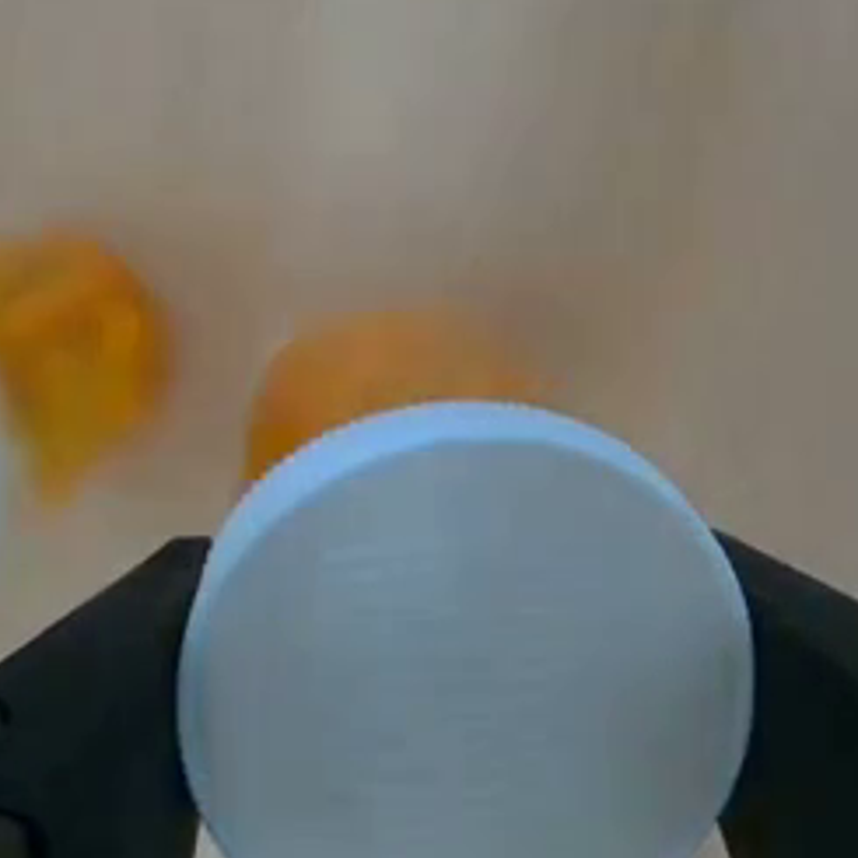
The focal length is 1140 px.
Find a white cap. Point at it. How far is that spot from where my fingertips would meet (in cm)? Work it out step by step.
Where the fingertips would meet: at (438, 591), depth: about 11.0 cm
White cap: at (467, 646), depth: about 8.1 cm
Ahead = object depth - fingertip depth = 8.1 - 11.0 = -2.9 cm
Right of the fingertips: about 0.0 cm
Down from the fingertips: about -0.1 cm
Total distance = sqrt(ahead^2 + right^2 + down^2) = sqrt((-2.9)^2 + 0.0^2 + (-0.1)^2) = 2.9 cm
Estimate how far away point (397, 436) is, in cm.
8.0
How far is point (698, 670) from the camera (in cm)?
8.2
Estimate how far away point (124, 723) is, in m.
0.075
